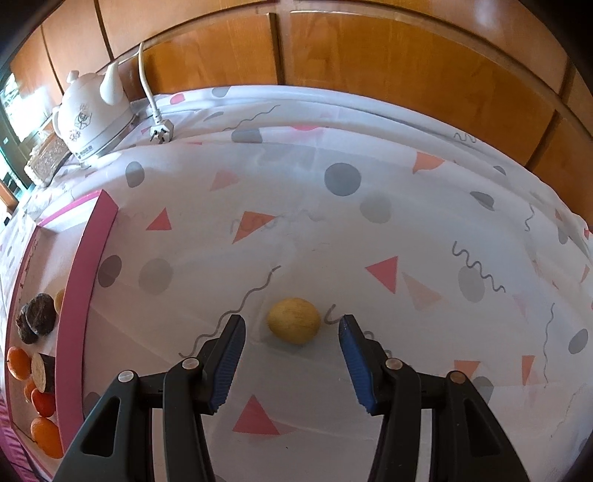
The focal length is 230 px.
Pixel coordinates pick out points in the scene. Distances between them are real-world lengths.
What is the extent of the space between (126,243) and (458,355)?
274 millimetres

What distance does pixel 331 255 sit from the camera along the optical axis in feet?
0.504

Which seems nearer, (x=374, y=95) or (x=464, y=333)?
(x=464, y=333)

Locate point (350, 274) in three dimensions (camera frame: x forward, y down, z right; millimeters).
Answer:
(147, 10, 39)

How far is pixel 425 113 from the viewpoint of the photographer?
0.209 meters

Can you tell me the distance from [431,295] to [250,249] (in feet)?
0.430

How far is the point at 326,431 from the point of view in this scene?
10.0 cm

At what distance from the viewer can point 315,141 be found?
0.176m

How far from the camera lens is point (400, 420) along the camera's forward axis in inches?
1.85

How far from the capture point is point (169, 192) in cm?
18.9

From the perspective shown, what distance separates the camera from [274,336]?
5.09 inches

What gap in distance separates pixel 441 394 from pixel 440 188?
16.6cm

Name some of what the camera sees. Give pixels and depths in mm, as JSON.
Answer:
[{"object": "white cloth", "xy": [333, 222], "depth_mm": 166}]

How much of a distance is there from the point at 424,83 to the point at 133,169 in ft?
1.152

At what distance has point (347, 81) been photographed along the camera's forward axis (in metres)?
0.217

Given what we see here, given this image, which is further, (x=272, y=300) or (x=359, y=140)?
(x=359, y=140)

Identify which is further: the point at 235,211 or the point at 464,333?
the point at 235,211

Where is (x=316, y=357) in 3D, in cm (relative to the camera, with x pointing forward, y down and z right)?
(12.2, 5.7, 1.4)
